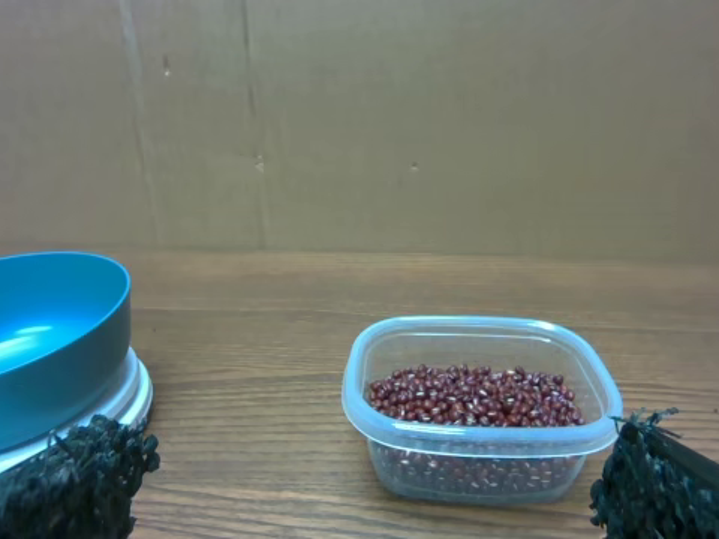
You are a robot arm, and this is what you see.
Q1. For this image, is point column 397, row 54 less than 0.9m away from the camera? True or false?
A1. true

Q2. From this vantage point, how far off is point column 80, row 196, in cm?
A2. Approximately 64.9cm.

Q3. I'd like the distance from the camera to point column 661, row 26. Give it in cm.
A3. I'd estimate 49.8cm.

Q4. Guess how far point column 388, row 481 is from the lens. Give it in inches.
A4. It's about 11.5in away.

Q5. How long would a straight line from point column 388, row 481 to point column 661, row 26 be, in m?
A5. Close to 0.533m.

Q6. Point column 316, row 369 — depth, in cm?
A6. Its depth is about 41.7cm.

